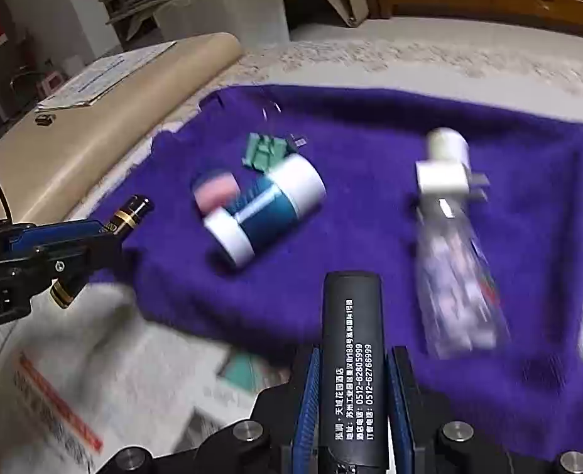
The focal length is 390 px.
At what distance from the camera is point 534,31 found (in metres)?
1.406

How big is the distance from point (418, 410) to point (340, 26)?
2167 mm

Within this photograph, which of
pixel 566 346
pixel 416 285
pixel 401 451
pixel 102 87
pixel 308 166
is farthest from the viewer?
pixel 102 87

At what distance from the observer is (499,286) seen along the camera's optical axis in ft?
0.594

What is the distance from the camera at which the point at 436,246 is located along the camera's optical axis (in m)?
0.184

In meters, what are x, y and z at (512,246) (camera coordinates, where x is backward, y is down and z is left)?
(-0.194, 0.004, -0.124)

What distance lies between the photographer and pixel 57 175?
0.374 meters

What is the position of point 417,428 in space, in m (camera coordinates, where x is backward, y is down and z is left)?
(-0.071, 0.040, -0.025)

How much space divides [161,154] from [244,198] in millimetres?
134

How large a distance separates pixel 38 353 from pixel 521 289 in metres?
0.340

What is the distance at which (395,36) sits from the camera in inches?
63.25

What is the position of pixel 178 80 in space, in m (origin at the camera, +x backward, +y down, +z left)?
(-0.484, -0.212, 0.159)

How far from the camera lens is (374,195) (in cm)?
25.4

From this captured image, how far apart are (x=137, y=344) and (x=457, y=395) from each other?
0.193 meters

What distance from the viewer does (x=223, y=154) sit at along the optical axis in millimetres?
344

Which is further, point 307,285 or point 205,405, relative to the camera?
point 307,285

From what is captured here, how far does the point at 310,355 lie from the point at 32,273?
12.7 centimetres

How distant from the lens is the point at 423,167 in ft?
0.725

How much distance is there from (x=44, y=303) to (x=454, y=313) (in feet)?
1.058

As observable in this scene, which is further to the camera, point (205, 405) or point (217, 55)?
point (217, 55)

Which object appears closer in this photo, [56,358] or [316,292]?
[316,292]

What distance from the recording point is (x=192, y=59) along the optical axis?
504 mm

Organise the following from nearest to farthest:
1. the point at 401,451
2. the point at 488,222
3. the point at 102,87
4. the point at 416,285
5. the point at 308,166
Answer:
the point at 401,451 → the point at 416,285 → the point at 488,222 → the point at 308,166 → the point at 102,87
